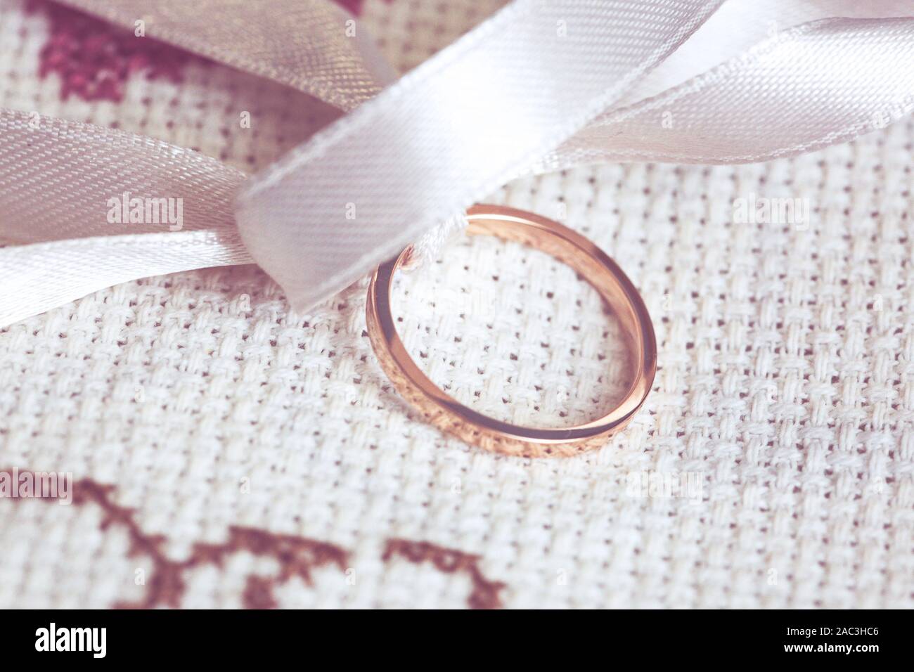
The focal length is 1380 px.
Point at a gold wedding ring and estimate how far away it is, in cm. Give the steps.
Location: (492, 427)
Endpoints: (380, 361), (651, 325)
Span in the image = sqrt((651 - 380)**2 + (361 - 325)**2) = 273 px
Actual span ~ 1.9 cm
Distance from the camera = focal length * actual span / span in the image = 1380 * 1.9 / 273 = 9.6 cm
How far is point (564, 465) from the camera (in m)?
0.097
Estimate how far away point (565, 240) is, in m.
0.104
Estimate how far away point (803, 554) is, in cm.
9.5
